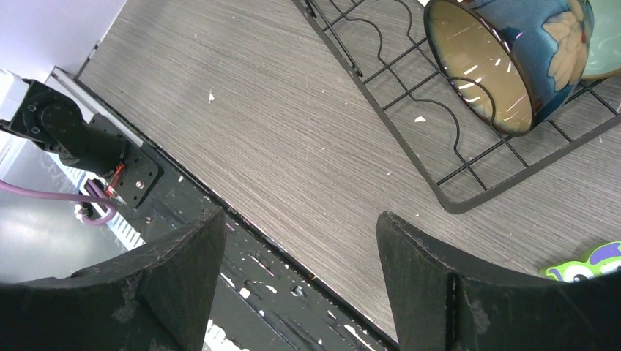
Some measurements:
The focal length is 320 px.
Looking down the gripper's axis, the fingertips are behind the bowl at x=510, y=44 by 3.7 in.
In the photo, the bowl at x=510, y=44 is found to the right of the gripper.
